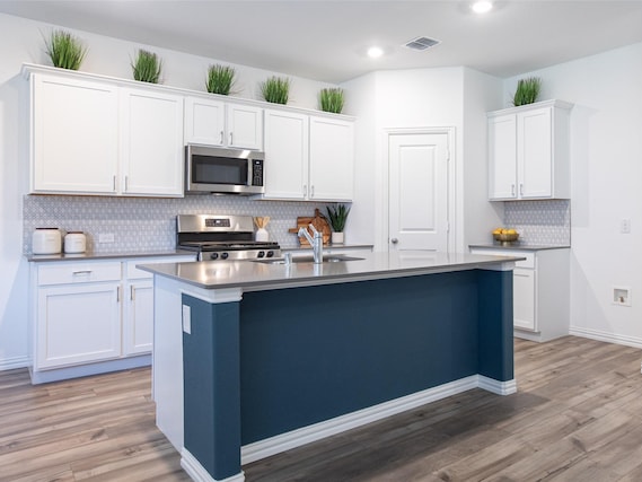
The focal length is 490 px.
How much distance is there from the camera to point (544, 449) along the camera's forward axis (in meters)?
2.35

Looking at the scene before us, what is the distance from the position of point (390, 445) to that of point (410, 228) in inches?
116

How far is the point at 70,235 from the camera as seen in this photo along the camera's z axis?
12.5ft

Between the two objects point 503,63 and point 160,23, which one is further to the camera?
point 503,63

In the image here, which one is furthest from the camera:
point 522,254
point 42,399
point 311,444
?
point 522,254

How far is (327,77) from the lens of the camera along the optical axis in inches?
208

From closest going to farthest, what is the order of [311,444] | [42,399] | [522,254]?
[311,444] → [42,399] → [522,254]

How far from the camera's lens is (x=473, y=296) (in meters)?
3.24

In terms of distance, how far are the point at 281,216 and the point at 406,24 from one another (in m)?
2.22

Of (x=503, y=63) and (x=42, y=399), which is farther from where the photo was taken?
(x=503, y=63)

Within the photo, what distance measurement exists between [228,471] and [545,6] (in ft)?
12.0

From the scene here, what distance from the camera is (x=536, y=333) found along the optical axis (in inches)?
179

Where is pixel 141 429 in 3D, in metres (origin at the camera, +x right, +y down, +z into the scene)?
(-0.96, 1.02, 2.67)

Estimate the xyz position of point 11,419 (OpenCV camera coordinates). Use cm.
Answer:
(-176, 101, 284)

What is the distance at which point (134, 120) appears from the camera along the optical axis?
156 inches

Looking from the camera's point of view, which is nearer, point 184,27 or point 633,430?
point 633,430

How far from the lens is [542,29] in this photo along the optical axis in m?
3.99

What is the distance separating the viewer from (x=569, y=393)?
3136mm

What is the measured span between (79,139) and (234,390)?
261 cm

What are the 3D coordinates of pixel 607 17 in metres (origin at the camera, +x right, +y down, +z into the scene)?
(2.22, -1.73, 3.74)

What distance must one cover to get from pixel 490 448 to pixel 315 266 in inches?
49.1

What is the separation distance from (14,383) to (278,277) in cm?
252

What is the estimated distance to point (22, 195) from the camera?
3.84 metres
